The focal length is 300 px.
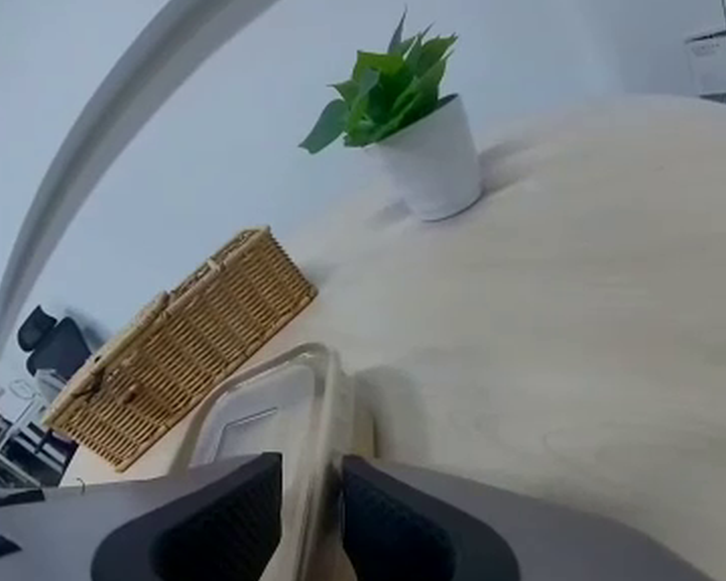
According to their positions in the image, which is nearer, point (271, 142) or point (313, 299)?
point (313, 299)

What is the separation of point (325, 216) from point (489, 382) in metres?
0.45

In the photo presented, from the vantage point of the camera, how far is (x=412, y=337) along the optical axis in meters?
0.20

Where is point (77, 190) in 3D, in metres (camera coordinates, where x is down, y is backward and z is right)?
(-0.474, -1.000, -1.268)

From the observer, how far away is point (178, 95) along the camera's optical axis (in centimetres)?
84.4

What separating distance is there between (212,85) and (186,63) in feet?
0.42

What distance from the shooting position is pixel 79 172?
0.96 metres

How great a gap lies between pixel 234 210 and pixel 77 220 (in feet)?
2.85

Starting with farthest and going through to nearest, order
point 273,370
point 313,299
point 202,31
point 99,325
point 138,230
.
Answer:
point 99,325 > point 138,230 > point 202,31 > point 313,299 > point 273,370

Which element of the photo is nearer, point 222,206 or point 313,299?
point 313,299

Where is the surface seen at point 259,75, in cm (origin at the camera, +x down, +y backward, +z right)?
(-69.4, -83.0, -31.2)

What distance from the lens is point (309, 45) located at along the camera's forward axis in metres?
0.79

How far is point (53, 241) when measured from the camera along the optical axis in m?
1.13

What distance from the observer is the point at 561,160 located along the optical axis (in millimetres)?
268

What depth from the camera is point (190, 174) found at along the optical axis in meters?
1.00

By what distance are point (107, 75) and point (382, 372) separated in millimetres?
1203

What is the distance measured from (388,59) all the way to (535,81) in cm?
92.8

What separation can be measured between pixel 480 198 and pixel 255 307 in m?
0.24

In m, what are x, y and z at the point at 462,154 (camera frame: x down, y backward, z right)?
(-0.121, -0.259, 0.090)

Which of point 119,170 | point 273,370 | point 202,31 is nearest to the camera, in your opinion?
point 273,370

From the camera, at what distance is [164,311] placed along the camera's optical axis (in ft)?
0.78

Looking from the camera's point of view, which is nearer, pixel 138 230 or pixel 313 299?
pixel 313 299

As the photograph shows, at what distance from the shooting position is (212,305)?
0.26m
